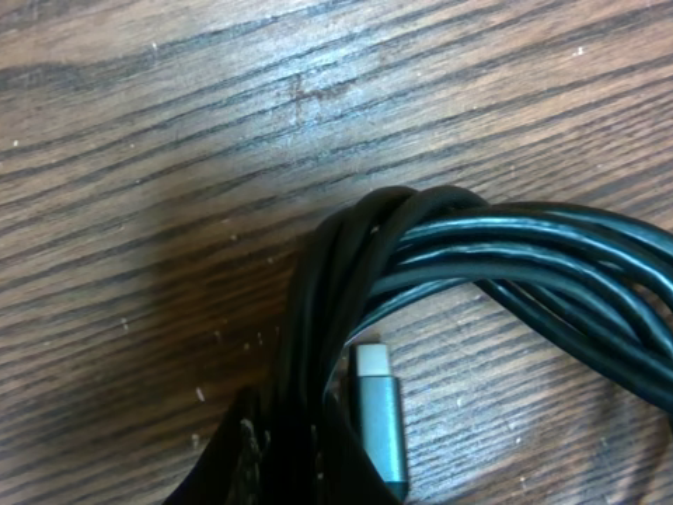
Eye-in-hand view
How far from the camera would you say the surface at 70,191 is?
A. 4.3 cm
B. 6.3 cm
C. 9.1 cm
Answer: C. 9.1 cm
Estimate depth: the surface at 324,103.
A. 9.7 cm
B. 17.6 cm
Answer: A. 9.7 cm
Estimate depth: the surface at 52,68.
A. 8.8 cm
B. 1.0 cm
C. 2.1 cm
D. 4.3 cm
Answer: A. 8.8 cm
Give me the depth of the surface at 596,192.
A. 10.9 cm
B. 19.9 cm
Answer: A. 10.9 cm
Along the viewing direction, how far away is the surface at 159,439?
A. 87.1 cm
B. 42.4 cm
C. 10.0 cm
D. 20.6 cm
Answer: C. 10.0 cm
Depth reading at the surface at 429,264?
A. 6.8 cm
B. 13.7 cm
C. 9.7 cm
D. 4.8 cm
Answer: C. 9.7 cm
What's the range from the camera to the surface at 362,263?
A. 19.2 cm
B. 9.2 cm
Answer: B. 9.2 cm
